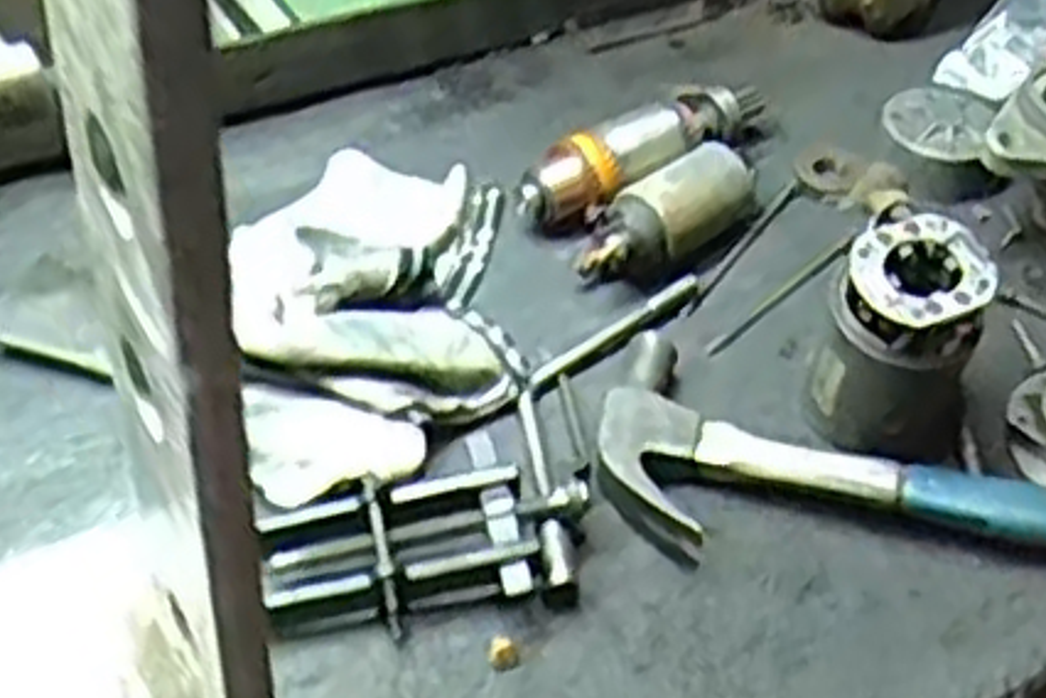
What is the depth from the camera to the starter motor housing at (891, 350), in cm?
72.7
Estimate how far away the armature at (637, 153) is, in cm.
87.8
